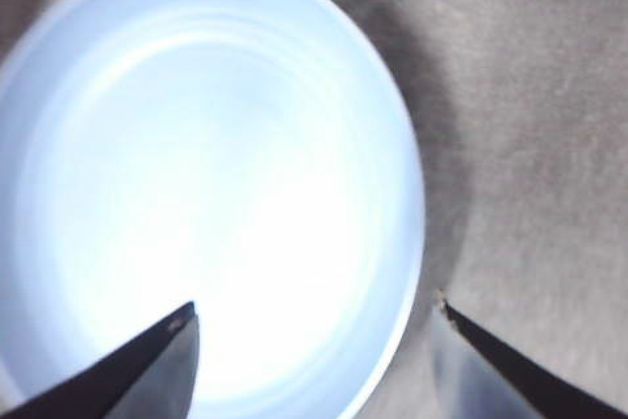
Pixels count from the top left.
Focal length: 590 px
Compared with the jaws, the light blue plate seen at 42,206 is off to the left.
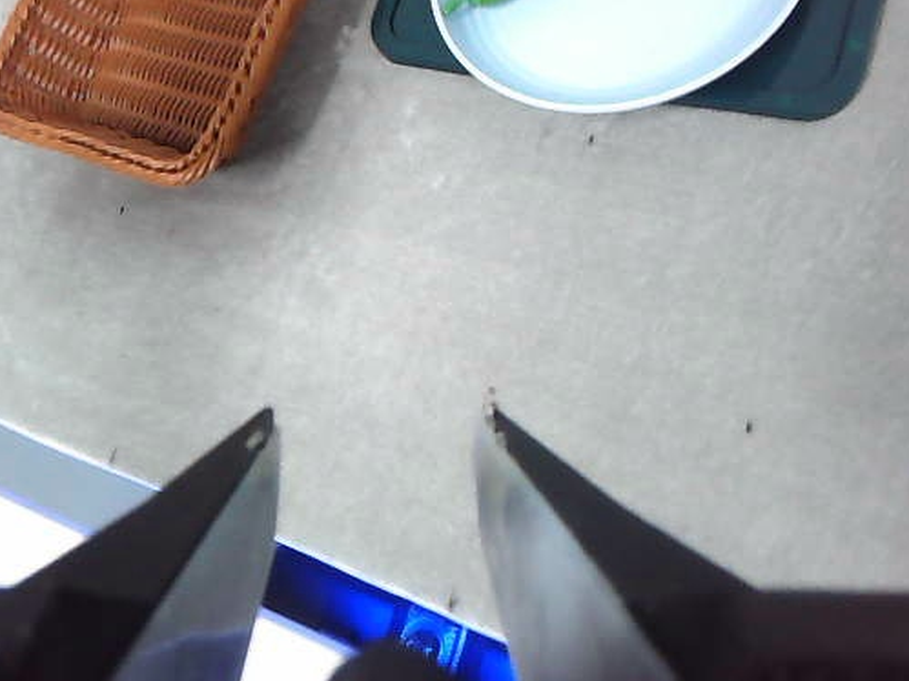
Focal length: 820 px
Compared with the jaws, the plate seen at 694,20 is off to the right.
